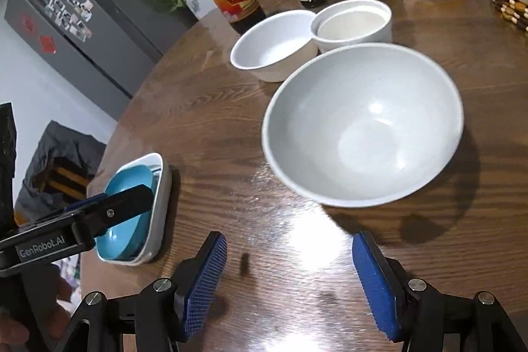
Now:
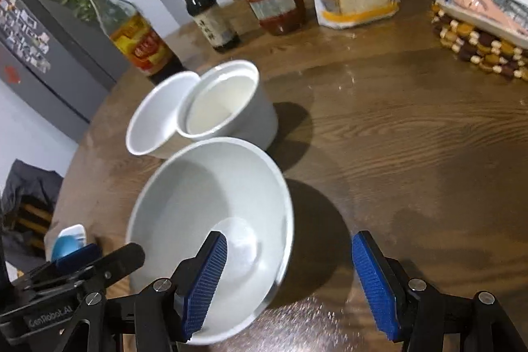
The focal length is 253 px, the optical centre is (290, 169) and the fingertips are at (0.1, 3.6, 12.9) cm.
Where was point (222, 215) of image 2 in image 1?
[360, 114]
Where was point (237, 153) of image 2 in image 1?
[387, 56]
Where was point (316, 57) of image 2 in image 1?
[403, 15]
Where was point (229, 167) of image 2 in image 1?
[377, 68]
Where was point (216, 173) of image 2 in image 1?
[362, 74]
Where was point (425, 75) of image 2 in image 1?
[494, 36]
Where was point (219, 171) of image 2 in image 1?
[365, 72]
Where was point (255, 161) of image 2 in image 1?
[408, 63]
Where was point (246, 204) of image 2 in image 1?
[390, 103]
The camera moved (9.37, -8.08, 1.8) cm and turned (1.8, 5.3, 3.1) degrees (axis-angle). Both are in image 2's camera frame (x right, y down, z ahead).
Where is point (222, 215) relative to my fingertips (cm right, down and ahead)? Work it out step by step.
Match in image 1: (360, 114)
Lens distortion: small
With the camera's turn undone = (360, 114) rotated by (-1.8, -5.3, -3.1) degrees = (332, 120)
Disparity in x = 332 - 222 = 110 px
Pixels from centre = 332 - 290 = 42 px
Depth = (focal length × move right - pixels from centre × move ahead) / disparity = (253 × 9.37 - 42 × 1.8) / 110 = (2370.61 - 75.6) / 110 = 2295.01 / 110 = 20.9 cm
Right of the camera ≈ -5.8 cm
Down from the camera ≈ 3.9 cm
Offset = (right, down, depth) - fingertips = (-5.8, 3.9, 20.9) - (0.1, 3.6, 12.9) = (-5.9, 0.3, 8.0) cm
Between the fingers? no
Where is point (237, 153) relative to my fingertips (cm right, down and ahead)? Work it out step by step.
Match in image 1: (387, 56)
Lens distortion: too large to triangulate
Depth by eye ≈ 17.5 cm
Right of the camera = (x - centre x) × depth / focal length = (237 - 290) × 17.5 / 253 = -3.7 cm
Down from the camera = (y - centre y) × depth / focal length = (153 - 169) × 17.5 / 253 = -1.1 cm
Offset = (right, down, depth) - fingertips = (-3.7, -1.1, 17.5) - (0.1, 3.6, 12.9) = (-3.8, -4.7, 4.6) cm
Between the fingers? no
